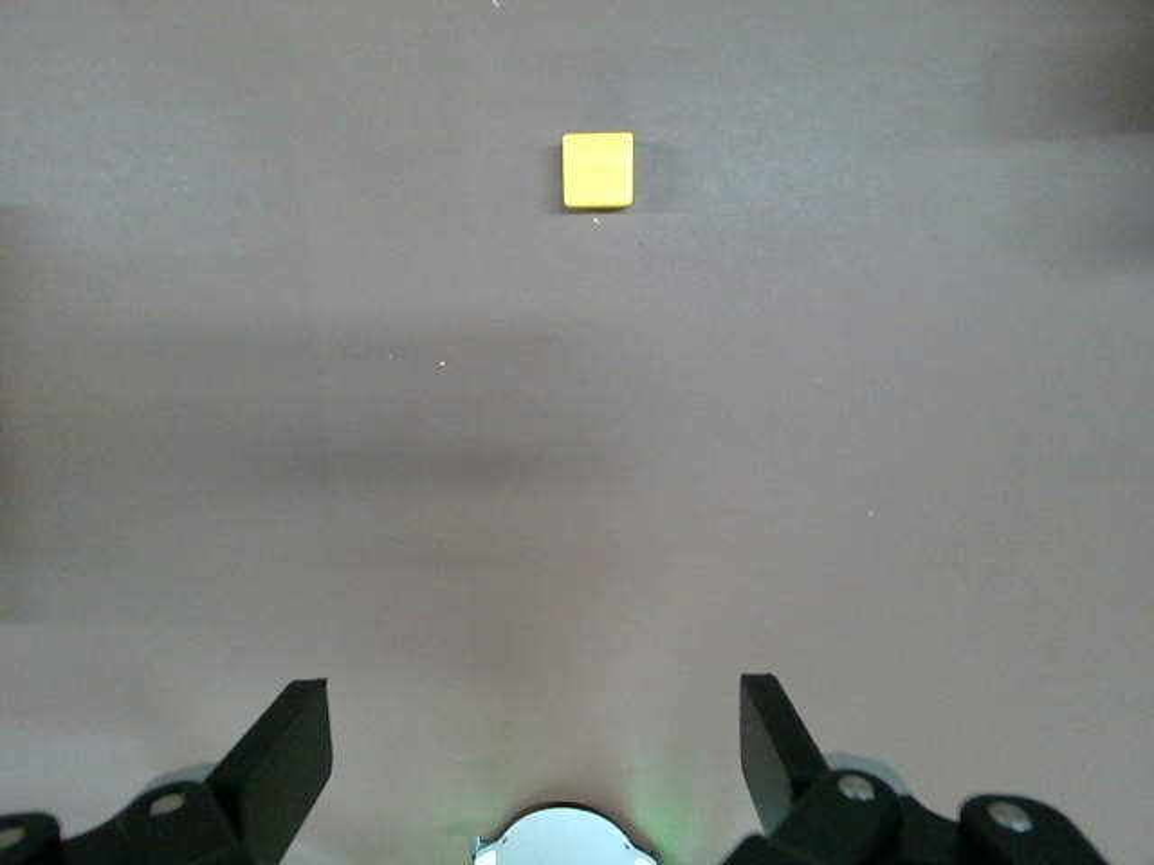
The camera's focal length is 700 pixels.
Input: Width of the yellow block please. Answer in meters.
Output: Roughly 0.049 m.
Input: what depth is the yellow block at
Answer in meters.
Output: The yellow block sits about 0.497 m away.
